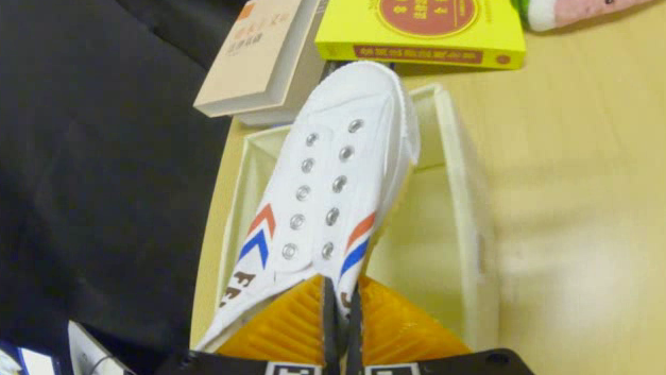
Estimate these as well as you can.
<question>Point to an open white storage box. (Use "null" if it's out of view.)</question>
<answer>(463,211)</answer>
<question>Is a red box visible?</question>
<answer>no</answer>
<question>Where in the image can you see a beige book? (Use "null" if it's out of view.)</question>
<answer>(262,50)</answer>
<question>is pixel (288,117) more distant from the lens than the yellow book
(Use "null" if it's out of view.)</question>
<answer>yes</answer>
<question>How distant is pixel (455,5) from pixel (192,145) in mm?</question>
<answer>Looks like 773mm.</answer>
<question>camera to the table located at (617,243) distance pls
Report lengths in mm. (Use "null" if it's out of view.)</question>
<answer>236mm.</answer>
